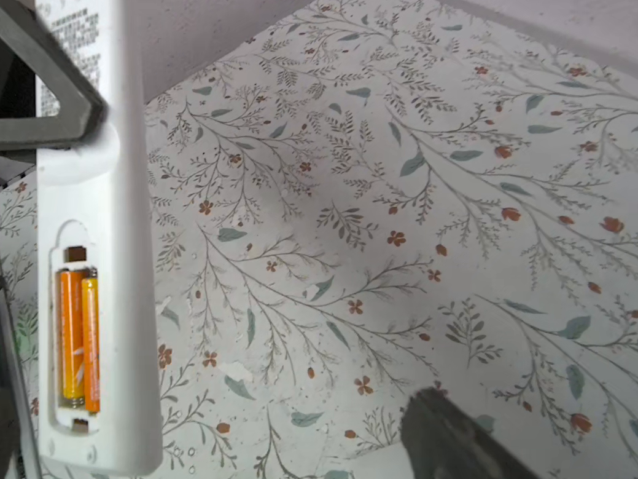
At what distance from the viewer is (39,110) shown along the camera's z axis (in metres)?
0.143

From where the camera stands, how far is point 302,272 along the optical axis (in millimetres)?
426

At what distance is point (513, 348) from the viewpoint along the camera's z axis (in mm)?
390

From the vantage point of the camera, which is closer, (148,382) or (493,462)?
(493,462)

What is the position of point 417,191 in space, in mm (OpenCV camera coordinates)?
(96, -50, 470)

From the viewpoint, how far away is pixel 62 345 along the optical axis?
0.143 meters

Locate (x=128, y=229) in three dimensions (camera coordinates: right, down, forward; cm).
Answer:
(-6.8, -0.3, 13.9)

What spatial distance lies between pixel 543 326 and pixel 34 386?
45.5 cm

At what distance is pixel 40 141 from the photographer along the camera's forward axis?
134 mm

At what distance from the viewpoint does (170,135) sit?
1.756 ft

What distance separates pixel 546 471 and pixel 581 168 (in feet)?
0.871

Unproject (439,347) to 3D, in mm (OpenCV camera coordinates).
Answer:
(91, 79, 391)

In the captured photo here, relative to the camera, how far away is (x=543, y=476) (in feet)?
1.141

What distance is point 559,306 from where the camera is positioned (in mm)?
406

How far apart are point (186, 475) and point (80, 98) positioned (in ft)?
1.009

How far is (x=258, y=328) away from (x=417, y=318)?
0.453 feet

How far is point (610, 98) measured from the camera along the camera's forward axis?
51.9cm

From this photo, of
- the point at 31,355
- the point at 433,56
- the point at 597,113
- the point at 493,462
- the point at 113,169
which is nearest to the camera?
the point at 493,462

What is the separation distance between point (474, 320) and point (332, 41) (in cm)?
41.1

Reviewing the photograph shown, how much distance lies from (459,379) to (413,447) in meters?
0.287

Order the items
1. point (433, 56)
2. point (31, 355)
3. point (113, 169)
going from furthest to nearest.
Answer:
point (433, 56) > point (31, 355) > point (113, 169)

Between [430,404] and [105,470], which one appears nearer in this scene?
[430,404]

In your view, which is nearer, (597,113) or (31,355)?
(31,355)
